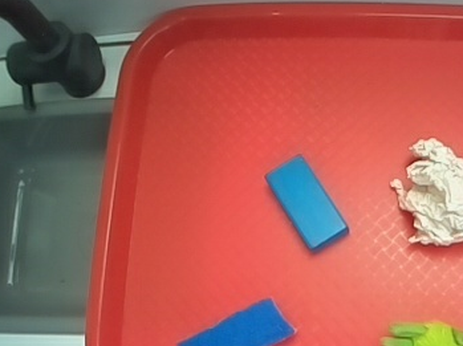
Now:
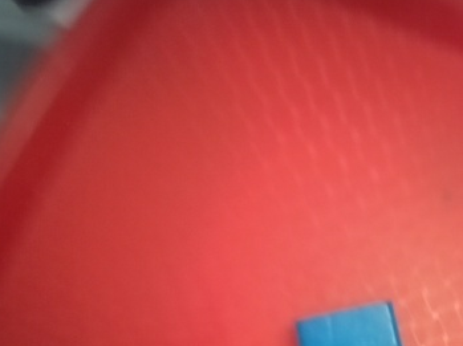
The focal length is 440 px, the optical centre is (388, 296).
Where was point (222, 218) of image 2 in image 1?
[221, 142]
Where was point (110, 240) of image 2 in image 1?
[176, 169]
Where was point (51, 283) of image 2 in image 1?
[157, 197]
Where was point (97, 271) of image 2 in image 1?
[175, 184]
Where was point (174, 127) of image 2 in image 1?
[185, 112]
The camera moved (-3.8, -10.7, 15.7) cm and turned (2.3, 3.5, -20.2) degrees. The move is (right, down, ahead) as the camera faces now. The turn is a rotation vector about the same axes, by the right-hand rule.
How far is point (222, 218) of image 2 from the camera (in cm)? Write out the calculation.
In image 1: (221, 142)
Lens distortion: small
Corrected for the turn = (221, 142) rotated by (-2.3, -3.5, 20.2) degrees = (254, 105)
Disparity in y = 105 − 218 = -113 px
Pixels from centre = 105 − 296 = -191 px
Depth = (focal length × move down − pixels from centre × move ahead) / disparity = (440 × (-10.7) − (-191) × 15.7) / (-113) = (-4708 − (-2998.7)) / (-113) = -1709.3 / (-113) = 15.1 cm
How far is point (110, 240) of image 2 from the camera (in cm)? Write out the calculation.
In image 1: (176, 169)
Lens distortion: too large to triangulate
Depth by eye ≈ 13.8 cm
